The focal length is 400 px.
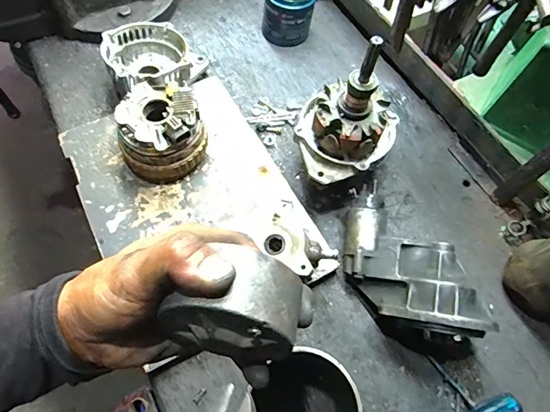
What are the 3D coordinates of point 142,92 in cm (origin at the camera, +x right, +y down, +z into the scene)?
(-18.3, -15.7, 53.6)

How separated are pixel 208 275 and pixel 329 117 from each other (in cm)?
37.1

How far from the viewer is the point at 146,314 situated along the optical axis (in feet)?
0.718

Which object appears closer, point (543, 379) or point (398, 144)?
point (543, 379)

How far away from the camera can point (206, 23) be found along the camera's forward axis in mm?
769

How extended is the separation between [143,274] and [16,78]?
7.318 feet

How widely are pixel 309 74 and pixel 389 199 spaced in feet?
0.922

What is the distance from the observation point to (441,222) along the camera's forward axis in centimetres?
60.6

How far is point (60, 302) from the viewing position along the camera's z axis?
0.234 m

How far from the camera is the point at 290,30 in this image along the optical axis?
2.383 feet

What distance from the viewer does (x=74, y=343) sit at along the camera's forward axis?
0.239 m

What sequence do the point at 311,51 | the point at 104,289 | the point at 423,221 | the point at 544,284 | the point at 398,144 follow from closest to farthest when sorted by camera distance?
the point at 104,289, the point at 544,284, the point at 423,221, the point at 398,144, the point at 311,51

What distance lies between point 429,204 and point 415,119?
0.168 m

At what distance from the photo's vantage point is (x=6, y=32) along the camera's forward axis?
67.2 centimetres

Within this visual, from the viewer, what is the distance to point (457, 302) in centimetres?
45.1

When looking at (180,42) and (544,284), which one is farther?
(180,42)

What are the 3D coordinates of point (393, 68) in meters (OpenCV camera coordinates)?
(0.223, -0.262, 0.752)

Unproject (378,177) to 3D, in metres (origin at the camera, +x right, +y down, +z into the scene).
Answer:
(0.162, -0.047, 0.637)

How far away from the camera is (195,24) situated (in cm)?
77.1

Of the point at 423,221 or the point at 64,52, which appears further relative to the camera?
the point at 64,52

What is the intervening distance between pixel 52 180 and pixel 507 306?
5.174 ft

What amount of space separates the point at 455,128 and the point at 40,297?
660 millimetres

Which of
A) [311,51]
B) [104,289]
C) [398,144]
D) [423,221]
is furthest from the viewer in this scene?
[311,51]
